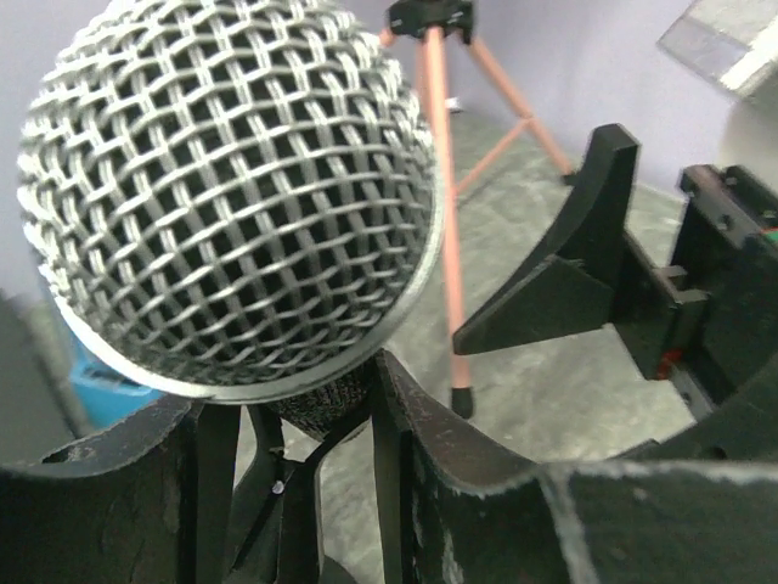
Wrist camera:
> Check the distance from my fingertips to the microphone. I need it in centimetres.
About 8.2cm
